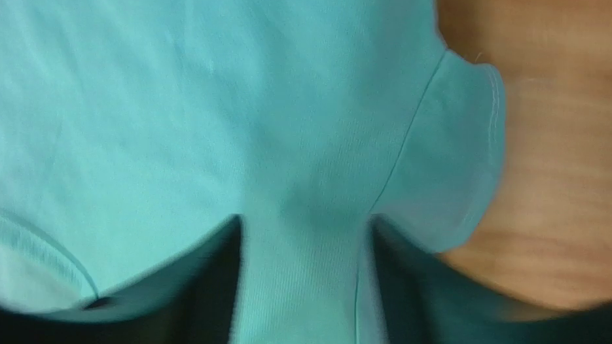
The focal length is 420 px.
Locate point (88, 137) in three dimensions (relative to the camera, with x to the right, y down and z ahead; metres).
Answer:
(-0.172, -0.027, 0.334)

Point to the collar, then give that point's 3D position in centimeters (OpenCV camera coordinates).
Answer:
(16, 252), at (-26.2, 7.3, 38.3)

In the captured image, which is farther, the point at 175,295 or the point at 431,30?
the point at 431,30

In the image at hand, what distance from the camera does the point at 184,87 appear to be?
0.295m

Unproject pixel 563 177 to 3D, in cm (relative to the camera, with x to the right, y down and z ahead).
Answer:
(14.1, 0.3, 22.7)

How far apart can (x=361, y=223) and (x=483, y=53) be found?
0.123 meters

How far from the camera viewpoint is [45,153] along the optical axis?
13.85 inches

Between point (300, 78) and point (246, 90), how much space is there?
0.126 ft

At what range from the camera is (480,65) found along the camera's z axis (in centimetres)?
23.4

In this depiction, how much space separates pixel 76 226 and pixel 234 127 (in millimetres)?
173

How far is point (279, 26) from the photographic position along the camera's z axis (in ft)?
0.866

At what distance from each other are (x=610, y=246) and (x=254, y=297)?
0.209 m

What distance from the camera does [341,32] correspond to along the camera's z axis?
0.252 meters

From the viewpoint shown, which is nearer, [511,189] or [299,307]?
[511,189]

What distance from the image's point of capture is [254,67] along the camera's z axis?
0.896 feet

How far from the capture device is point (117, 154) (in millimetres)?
326

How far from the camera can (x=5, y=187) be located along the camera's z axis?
1.226 ft

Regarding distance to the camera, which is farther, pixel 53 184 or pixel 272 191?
pixel 53 184
